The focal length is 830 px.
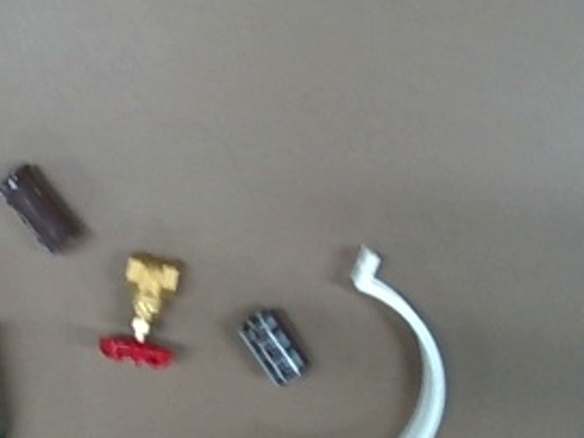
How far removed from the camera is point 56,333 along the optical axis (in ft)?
1.916

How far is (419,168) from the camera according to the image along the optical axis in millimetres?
591

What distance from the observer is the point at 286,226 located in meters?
0.588

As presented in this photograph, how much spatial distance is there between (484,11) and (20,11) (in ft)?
1.033

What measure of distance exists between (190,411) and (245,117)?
8.48 inches

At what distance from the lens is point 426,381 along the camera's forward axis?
60.9 cm

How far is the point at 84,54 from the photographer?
55.8 centimetres

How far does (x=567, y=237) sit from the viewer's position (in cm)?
60.7

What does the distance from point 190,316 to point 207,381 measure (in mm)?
49

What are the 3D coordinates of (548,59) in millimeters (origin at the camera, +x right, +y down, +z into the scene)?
(172, -109, 588)

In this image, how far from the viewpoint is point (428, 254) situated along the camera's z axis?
1.968ft

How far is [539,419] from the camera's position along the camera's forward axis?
24.58 inches

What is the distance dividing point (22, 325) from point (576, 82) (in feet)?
1.380

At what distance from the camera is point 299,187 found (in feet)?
1.920

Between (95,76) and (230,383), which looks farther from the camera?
(230,383)

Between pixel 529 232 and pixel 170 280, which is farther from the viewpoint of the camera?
pixel 529 232

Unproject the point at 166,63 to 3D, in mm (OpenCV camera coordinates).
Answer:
(-87, -107, 564)

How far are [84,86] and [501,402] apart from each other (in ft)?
1.217

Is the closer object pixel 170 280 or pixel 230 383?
pixel 170 280

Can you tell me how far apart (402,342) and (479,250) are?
0.084m

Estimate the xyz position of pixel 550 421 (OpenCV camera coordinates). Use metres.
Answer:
(0.183, 0.146, 0.625)
